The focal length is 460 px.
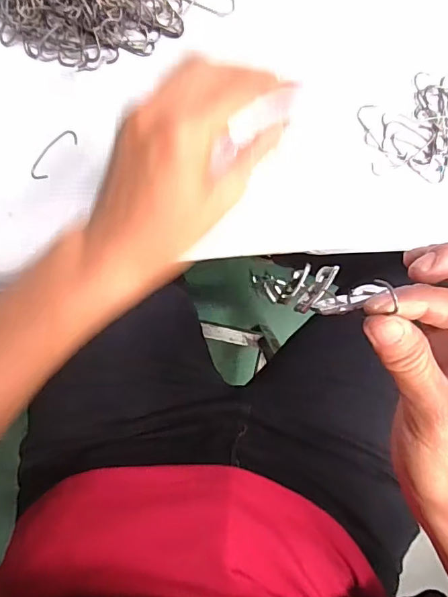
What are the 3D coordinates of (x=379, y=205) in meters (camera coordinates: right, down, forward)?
(0.112, -0.068, 0.331)

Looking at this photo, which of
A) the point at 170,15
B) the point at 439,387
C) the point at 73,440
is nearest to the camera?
the point at 439,387

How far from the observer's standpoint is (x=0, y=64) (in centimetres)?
30.6

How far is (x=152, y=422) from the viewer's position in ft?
1.255

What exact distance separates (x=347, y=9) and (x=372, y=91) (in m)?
0.060

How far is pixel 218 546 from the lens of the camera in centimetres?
28.7

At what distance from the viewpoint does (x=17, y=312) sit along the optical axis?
0.222 meters

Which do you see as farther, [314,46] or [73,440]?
[73,440]

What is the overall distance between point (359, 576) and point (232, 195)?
0.880ft

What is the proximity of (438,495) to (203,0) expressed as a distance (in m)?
0.325

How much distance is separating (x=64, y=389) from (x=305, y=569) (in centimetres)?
22.1

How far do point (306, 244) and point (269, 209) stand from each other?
38 mm

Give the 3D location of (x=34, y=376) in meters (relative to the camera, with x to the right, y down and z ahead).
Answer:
(-0.094, 0.038, 0.232)

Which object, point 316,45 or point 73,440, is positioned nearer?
point 316,45

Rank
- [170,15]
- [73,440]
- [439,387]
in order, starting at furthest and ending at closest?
[73,440] → [170,15] → [439,387]

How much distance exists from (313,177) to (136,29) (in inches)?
6.09

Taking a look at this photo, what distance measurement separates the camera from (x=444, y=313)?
0.186m

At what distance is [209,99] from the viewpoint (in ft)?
0.641

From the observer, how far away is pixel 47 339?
0.713 ft

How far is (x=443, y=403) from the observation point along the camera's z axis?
19.1 cm

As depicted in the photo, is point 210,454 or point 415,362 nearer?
point 415,362

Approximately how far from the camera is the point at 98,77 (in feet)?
1.010

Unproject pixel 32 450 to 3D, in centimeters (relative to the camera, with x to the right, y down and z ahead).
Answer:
(-15.6, 12.3, 38.4)
